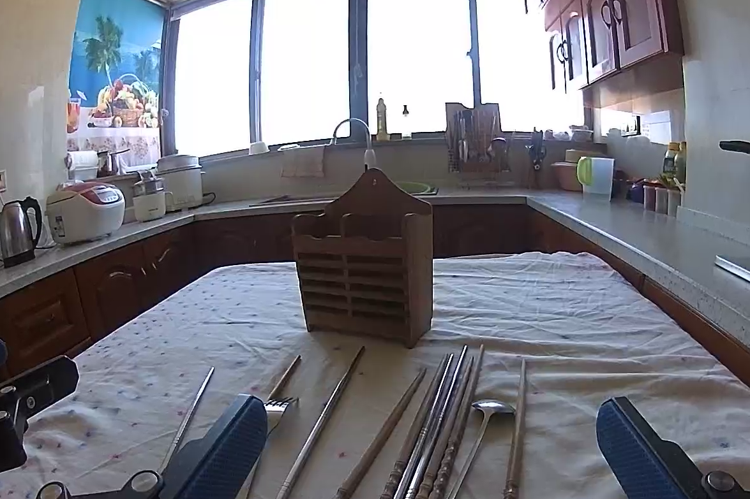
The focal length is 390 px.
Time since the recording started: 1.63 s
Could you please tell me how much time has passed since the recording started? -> The recording started 1.63 s ago.
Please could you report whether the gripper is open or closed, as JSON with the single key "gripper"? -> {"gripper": "open"}
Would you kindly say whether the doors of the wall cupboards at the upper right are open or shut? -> They are shut.
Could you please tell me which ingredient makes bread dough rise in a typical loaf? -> Yeast.
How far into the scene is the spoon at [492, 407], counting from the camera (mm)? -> approx. 294 mm
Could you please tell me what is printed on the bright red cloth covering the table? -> The cloth covering the table is actually whitish rather than bright red, with small scattered specks of colour.
